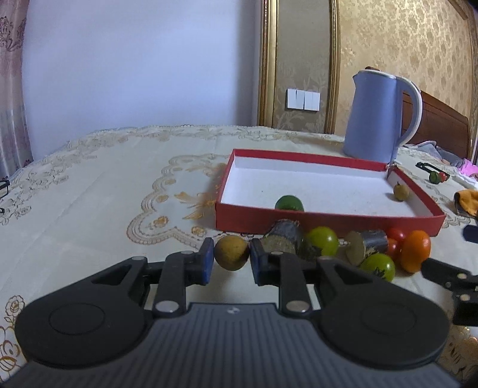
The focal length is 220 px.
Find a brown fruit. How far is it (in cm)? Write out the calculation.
Position in the image: (231, 252)
Endpoints: (231, 235), (231, 271)
Span in pixels = 271 − 235 = 36 px
Real span ≈ 2.3 cm
Depth = focal length × real span ÷ span in pixels = 220 × 2.3 ÷ 36 = 14.1 cm
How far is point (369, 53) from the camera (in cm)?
89.8
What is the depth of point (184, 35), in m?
0.785
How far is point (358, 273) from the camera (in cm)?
7.5
